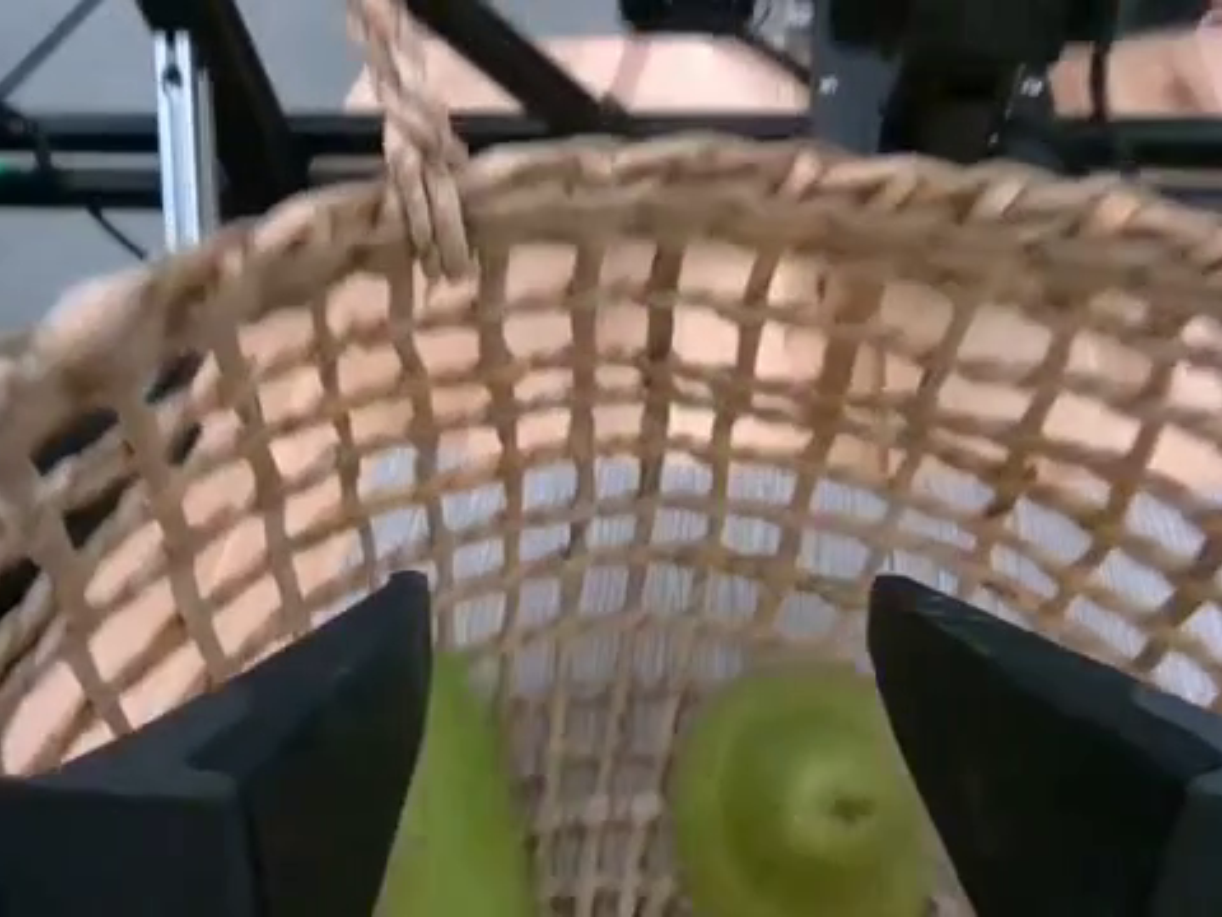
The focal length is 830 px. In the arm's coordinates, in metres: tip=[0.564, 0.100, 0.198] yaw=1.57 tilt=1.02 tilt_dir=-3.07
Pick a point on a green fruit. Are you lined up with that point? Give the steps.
Green fruit: at (790, 788)
Spot straight below the gripper: (686, 848)
Offset right in the picture ≈ 0.027 m
Offset up in the picture ≈ 0.010 m
Picture right, in the arm's axes = (cos(yaw), sin(yaw)) = (cos(1.57), sin(1.57)) = (0.001, 1.000)
Picture up, in the arm's axes = (-sin(yaw), cos(yaw)) = (-1.000, 0.001)
Move = offset right * picture right + offset up * picture up = 0.027 * (0.001, 1.000) + 0.010 * (-1.000, 0.001) = (-0.010, 0.027) m
Goal = tip + move = (0.564, 0.100) + (-0.010, 0.027) = (0.554, 0.127) m
Distance to move = sqrt((-0.010)^2 + 0.027^2) = 0.029 m
Lined up (within 0.02 m)? 0.029 >= 0.02, so no
